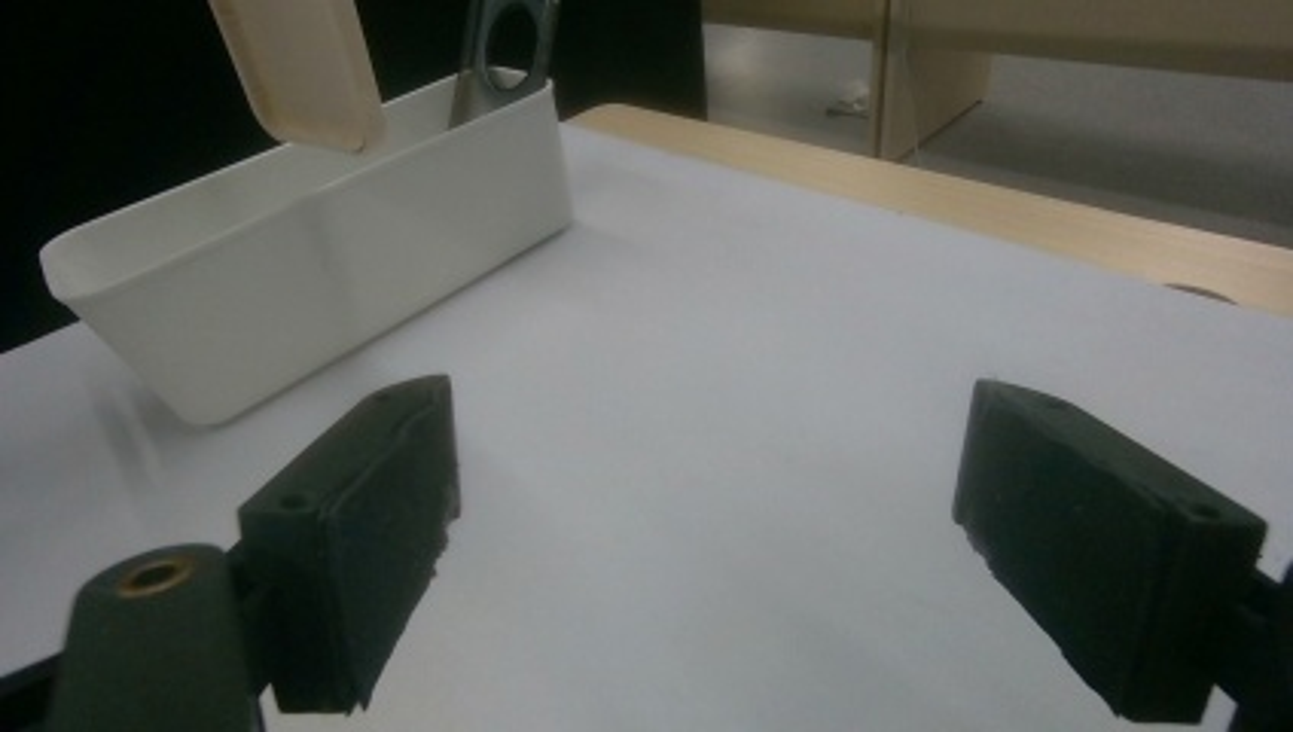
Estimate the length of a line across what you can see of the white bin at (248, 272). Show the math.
Physical size ≈ 25.9 cm
Edges: (107, 341), (563, 157)
Size in pixels = √((563 − 107)² + (341 − 157)²) = 492 px
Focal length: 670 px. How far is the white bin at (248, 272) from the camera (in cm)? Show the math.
Distance = focal length × physical size ÷ size in pixels = 670 × 25.9 ÷ 492 = 35.3 cm
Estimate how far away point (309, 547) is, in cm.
6.3
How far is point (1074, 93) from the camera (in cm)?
205.5
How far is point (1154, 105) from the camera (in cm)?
191.7
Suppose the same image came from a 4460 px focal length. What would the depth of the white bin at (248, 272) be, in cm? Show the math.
Distance = focal length × physical size ÷ size in pixels = 4460 × 25.9 ÷ 492 = 234.8 cm
